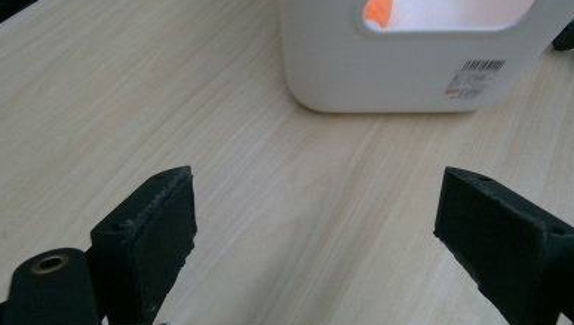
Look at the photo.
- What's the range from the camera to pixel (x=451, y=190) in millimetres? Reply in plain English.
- I'd estimate 91 mm.
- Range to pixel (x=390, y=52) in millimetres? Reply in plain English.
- About 194 mm.
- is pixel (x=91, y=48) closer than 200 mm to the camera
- No.
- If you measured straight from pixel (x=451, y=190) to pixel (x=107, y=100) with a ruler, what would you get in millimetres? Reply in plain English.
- 277 mm or so.
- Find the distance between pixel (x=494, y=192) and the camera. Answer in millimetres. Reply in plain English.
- 79 mm from the camera.
